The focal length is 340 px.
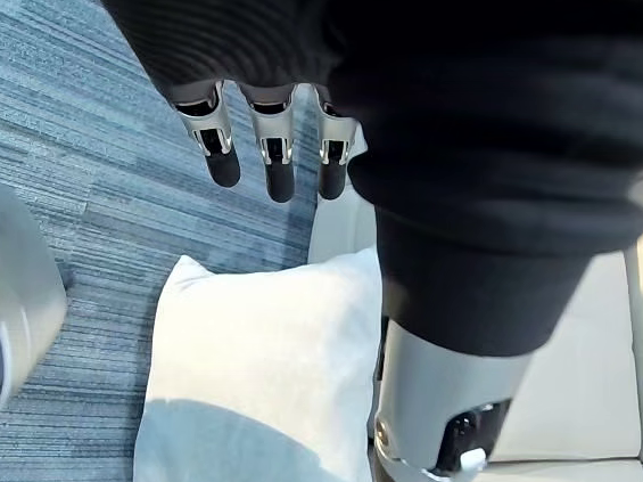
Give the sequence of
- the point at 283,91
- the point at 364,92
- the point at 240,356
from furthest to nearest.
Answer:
the point at 240,356, the point at 283,91, the point at 364,92

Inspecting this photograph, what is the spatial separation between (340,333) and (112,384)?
359mm

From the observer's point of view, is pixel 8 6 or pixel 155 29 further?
pixel 8 6

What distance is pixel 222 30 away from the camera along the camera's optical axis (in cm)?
6.8

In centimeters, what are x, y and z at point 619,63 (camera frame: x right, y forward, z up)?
(3.9, 4.3, 2.4)

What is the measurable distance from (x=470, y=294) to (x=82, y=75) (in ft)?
2.347

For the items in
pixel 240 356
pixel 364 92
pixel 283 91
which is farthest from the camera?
pixel 240 356

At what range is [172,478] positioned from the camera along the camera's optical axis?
0.444 metres

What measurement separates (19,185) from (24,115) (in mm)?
107

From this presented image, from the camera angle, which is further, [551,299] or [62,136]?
[62,136]

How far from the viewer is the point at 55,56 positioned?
568 millimetres

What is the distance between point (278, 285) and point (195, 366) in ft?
0.538

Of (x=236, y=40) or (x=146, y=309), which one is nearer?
(x=236, y=40)

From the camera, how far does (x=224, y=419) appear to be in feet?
1.366

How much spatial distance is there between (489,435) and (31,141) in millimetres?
675

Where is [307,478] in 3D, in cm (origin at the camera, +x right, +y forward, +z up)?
(-1.3, 33.9, -23.1)

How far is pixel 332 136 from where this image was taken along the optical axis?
0.501 feet

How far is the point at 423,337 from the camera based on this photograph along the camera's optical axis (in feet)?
0.212

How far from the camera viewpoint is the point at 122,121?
593 millimetres

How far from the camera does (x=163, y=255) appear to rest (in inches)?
22.73

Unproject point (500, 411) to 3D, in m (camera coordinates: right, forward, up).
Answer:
(0.040, 0.074, -0.038)

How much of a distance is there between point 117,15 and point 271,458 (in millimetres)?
400

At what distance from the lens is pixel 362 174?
0.066m
